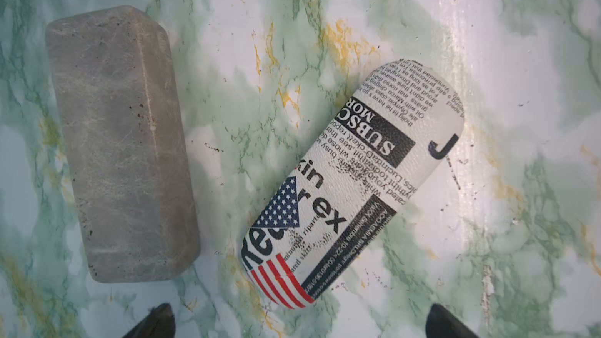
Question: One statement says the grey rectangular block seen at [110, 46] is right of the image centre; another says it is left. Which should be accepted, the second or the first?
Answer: the second

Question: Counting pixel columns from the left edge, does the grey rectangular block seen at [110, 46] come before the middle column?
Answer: yes

